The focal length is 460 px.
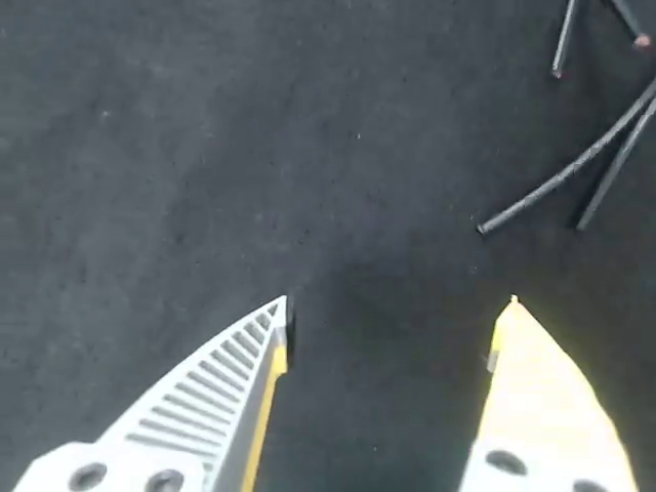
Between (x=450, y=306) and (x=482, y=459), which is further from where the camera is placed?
(x=450, y=306)

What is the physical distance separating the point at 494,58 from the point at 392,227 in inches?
2.44

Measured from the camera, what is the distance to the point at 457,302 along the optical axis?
158mm

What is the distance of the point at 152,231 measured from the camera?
0.490 feet

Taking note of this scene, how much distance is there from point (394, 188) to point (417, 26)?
0.05m

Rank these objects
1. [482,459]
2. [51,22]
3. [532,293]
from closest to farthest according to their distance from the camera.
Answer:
[482,459], [51,22], [532,293]

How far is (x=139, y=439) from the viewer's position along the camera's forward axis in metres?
0.08

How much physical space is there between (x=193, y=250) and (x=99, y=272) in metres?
0.03

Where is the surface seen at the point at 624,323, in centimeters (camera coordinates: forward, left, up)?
(16.3, -10.7, -2.9)

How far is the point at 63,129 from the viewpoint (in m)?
0.14

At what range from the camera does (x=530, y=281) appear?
0.16 metres

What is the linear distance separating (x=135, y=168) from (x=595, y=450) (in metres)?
0.14

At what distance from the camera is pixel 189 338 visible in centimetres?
15.5

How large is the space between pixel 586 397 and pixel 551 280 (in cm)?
7.8

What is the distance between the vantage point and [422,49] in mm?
147

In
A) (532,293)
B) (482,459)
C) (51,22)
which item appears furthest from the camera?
(532,293)

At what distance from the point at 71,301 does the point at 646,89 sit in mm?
200

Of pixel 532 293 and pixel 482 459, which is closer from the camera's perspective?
pixel 482 459

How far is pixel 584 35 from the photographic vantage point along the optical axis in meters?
0.15

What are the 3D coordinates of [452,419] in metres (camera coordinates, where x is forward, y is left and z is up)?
(0.164, -0.047, -0.063)

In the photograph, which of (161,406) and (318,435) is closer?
(161,406)

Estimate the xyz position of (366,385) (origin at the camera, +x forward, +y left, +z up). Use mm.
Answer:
(160, -17, -50)

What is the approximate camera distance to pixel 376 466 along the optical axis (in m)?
0.17
